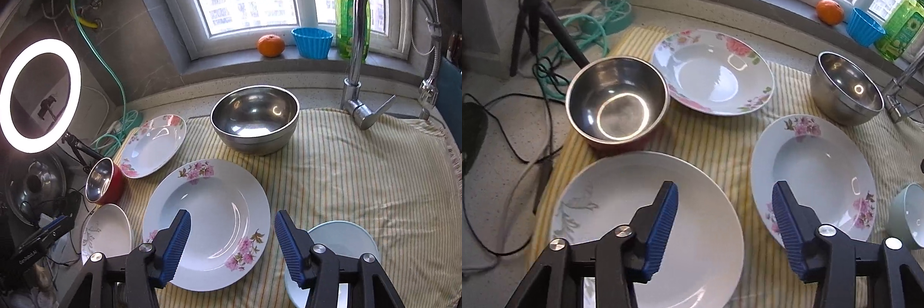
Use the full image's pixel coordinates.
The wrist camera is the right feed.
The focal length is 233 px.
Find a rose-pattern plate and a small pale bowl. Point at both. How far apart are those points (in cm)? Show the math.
Rose-pattern plate: at (711, 71), depth ≈ 34.8 cm
Small pale bowl: at (913, 215), depth ≈ 27.6 cm
Gap across the image ≈ 41.4 cm
Depth gap = 34.8 - 27.6 = 7.2 cm
Total distance = √(gap across the image² + depth gap²) = √(41.4² + 7.2²) = 42.0 cm
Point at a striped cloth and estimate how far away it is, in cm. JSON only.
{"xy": [714, 140], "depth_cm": 28.7}
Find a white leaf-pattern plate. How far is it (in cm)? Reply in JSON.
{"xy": [624, 215], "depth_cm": 20.6}
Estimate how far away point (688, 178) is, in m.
0.226
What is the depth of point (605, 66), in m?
0.235
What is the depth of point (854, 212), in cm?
26.6
